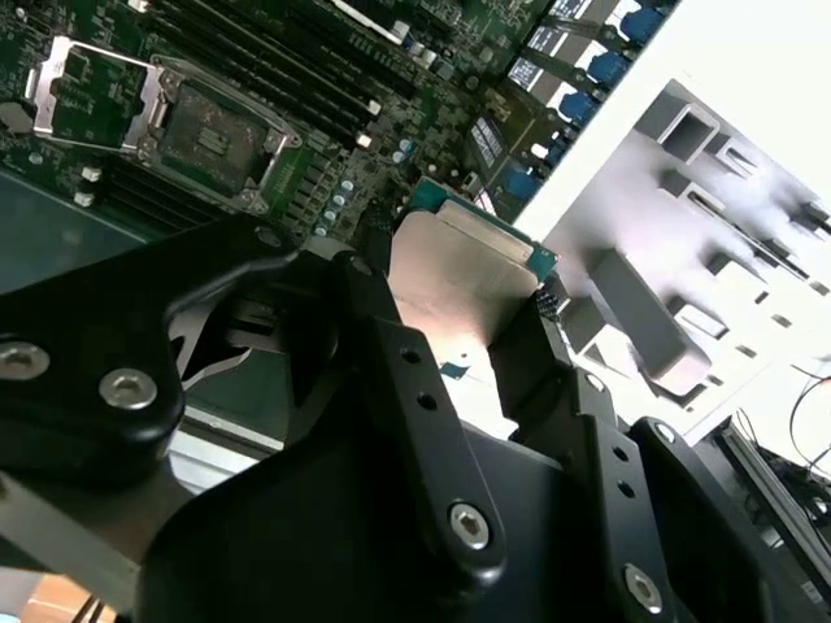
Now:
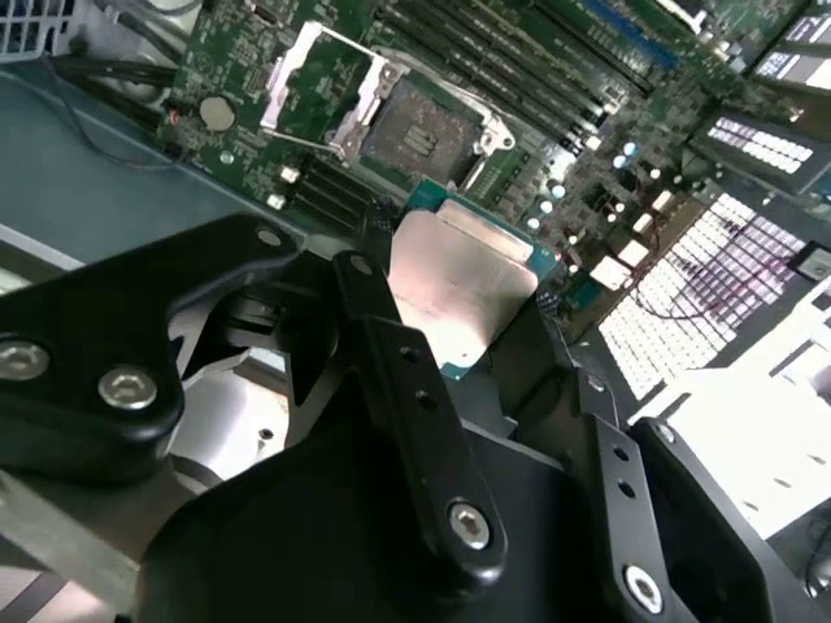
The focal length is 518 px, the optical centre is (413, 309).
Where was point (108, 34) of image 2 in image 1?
out of view
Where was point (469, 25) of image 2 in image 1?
[238, 35]
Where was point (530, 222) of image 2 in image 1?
[326, 214]
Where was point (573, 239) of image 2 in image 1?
hidden
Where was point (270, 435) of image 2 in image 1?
hidden
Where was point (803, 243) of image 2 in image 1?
hidden
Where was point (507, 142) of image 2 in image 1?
[294, 141]
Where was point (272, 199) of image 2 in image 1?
[77, 197]
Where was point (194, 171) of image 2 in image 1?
[6, 172]
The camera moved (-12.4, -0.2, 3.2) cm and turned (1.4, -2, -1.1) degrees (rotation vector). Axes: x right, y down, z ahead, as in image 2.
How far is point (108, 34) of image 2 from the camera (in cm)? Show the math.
Match in image 1: out of view, so can't triangulate
Depth ≈ 30.6 cm
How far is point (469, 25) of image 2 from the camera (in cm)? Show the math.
Match in image 1: (238, 35)
Lens distortion: small
With the camera's turn undone = (238, 35) rotated by (-1.4, 2, 1.1) degrees = (265, 51)
Parallax in x = 265 − 469 = -204 px
Pixels from centre = 265 − 413 = -148 px
Depth = (focal length × move right − pixels from centre × move ahead) ÷ parallax = (518 × (-12.4) − (-148) × 3.2) ÷ (-204) = (-6423.2 − (-473.6)) ÷ (-204) = -5949.6 ÷ (-204) = 29.2 cm
